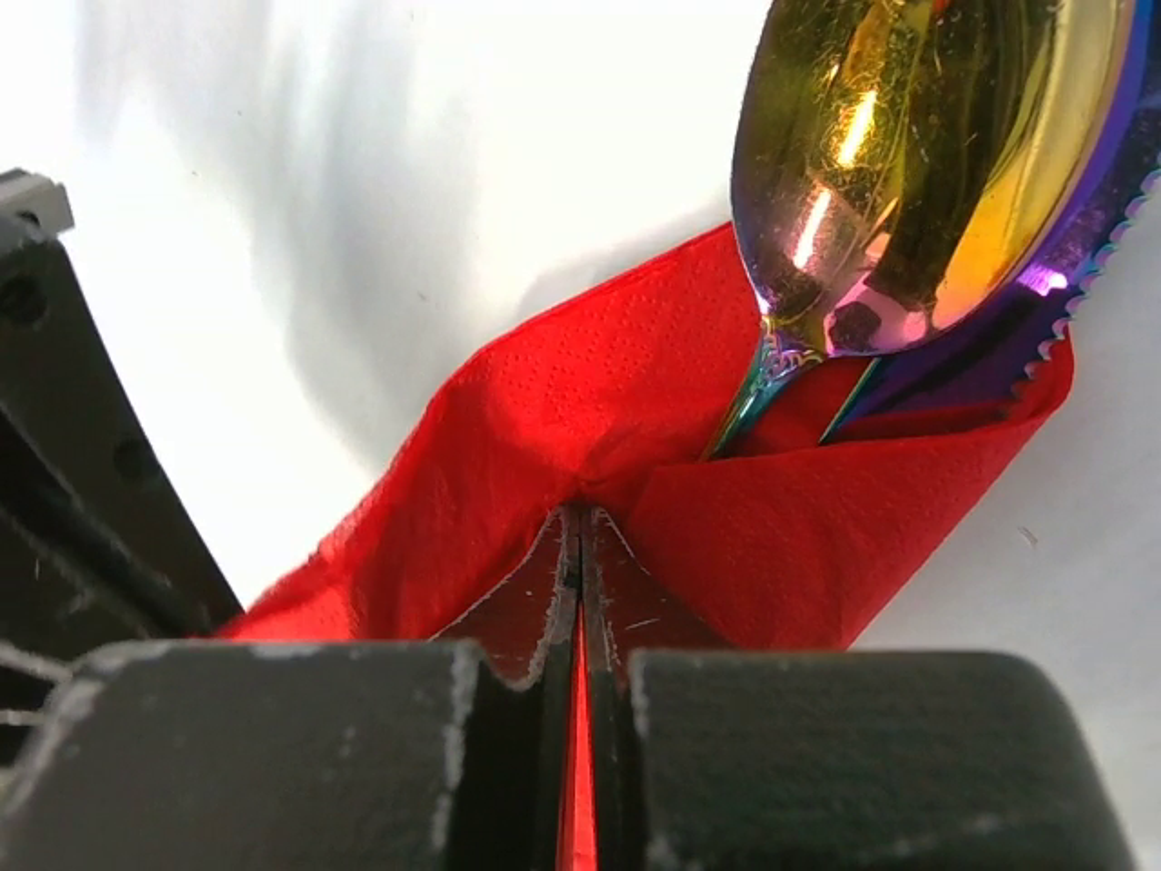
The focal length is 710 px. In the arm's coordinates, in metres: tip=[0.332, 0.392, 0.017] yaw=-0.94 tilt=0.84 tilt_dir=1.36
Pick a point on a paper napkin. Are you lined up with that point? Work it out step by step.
Paper napkin: pixel (599, 418)
Spot straight below the gripper: (599, 511)
Gap right in the picture ≈ 0.008 m
Gap up in the picture ≈ 0.024 m
Picture right, in the arm's axes = (cos(yaw), sin(yaw)) = (cos(-0.94), sin(-0.94)) = (0.590, -0.808)
Picture up, in the arm's axes = (-sin(yaw), cos(yaw)) = (0.808, 0.590)
Move = gap right × picture right + gap up × picture up = 0.008 × (0.590, -0.808) + 0.024 × (0.808, 0.590) = (0.024, 0.008) m
Target = tip + move = (0.332, 0.392) + (0.024, 0.008) = (0.356, 0.400) m
Distance to move = √(0.024² + 0.008²) = 0.025 m
Lined up (within 0.02 m)? 0.025 ≥ 0.02, so no
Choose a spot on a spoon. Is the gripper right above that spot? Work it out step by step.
Spoon: pixel (907, 164)
Spot straight below the gripper: (599, 511)
Gap right in the picture ≈ 0.060 m
Gap up in the picture ≈ 0.067 m
Picture right, in the arm's axes = (cos(yaw), sin(yaw)) = (cos(-0.94), sin(-0.94)) = (0.590, -0.808)
Picture up, in the arm's axes = (-sin(yaw), cos(yaw)) = (0.808, 0.590)
Move = gap right × picture right + gap up × picture up = 0.060 × (0.590, -0.808) + 0.067 × (0.808, 0.590) = (0.090, -0.009) m
Target = tip + move = (0.332, 0.392) + (0.090, -0.009) = (0.422, 0.383) m
Distance to move = √(0.090² + (-0.009)²) = 0.090 m
Lined up (within 0.02 m)? 0.090 ≥ 0.02, so no
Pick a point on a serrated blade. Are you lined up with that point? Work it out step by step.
Serrated blade: pixel (1080, 245)
Spot straight below the gripper: (599, 511)
Gap right in the picture ≈ 0.079 m
Gap up in the picture ≈ 0.057 m
Picture right, in the arm's axes = (cos(yaw), sin(yaw)) = (cos(-0.94), sin(-0.94)) = (0.590, -0.808)
Picture up, in the arm's axes = (-sin(yaw), cos(yaw)) = (0.808, 0.590)
Move = gap right × picture right + gap up × picture up = 0.079 × (0.590, -0.808) + 0.057 × (0.808, 0.590) = (0.093, -0.030) m
Target = tip + move = (0.332, 0.392) + (0.093, -0.030) = (0.425, 0.362) m
Distance to move = √(0.093² + (-0.030)²) = 0.098 m
Lined up (within 0.02 m)? 0.098 ≥ 0.02, so no
